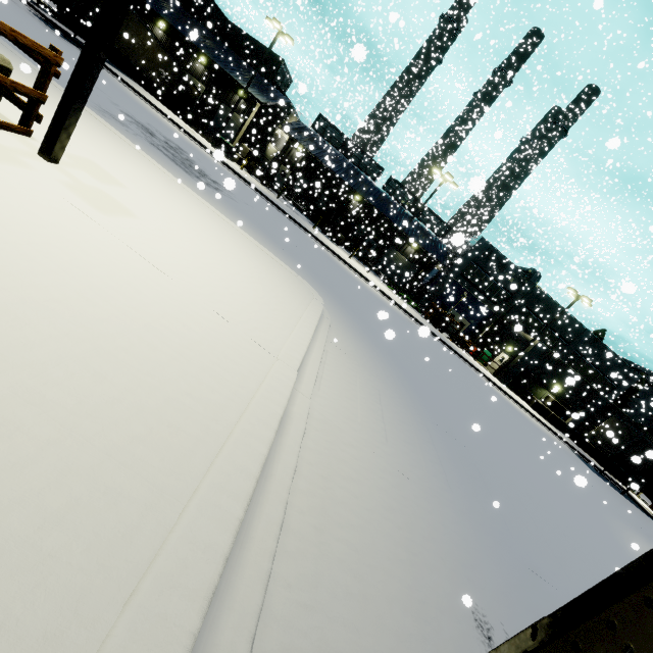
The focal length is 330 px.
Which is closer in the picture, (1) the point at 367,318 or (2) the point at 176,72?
(1) the point at 367,318

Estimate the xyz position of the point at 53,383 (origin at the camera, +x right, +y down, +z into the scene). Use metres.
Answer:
(-1.75, 0.36, 2.10)

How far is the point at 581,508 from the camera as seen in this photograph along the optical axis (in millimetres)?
11070

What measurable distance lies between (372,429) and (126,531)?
159 inches

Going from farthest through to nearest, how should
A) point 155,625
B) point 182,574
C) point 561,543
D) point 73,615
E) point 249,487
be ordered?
point 561,543 → point 249,487 → point 182,574 → point 155,625 → point 73,615

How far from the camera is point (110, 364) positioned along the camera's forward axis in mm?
2492

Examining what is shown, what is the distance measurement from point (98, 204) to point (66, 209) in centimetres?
75

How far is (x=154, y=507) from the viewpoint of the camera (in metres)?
1.90

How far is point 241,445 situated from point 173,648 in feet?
4.29

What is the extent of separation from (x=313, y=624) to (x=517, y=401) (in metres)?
28.8

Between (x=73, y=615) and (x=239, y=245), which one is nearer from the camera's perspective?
(x=73, y=615)

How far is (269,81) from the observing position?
3353 centimetres

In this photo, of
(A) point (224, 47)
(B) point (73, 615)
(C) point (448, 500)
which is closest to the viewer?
(B) point (73, 615)

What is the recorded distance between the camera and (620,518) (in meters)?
15.0

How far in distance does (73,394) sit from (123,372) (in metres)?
0.41

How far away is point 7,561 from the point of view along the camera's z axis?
1.36 metres

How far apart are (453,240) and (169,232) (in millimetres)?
4605

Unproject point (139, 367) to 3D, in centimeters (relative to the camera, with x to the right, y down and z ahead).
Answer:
(-153, 34, 267)

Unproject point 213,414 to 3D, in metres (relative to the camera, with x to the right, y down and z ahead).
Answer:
(-0.97, 0.76, 2.81)

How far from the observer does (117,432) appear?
2113 millimetres

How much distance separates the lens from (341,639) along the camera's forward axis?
2285 mm

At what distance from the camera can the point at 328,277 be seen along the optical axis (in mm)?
14625

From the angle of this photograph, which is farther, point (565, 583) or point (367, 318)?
point (367, 318)
